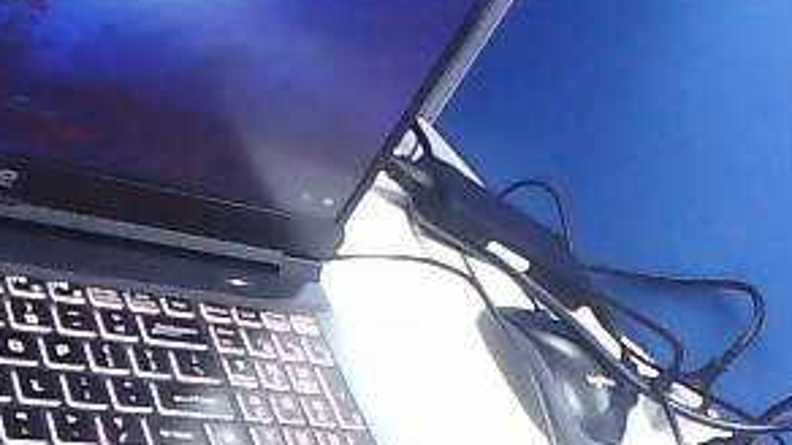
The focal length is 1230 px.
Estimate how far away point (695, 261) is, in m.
0.891
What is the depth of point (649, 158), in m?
0.927
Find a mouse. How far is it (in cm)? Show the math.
Position in the image: (543, 359)
Edges: (481, 312), (621, 442)
Apparent size = √((621 − 481)² + (442 − 312)²) = 191 px
True size ≈ 10.3 cm
Depth = focal length × true size ÷ apparent size = 1230 × 10.3 ÷ 191 = 66.3 cm
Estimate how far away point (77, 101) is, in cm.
48.0
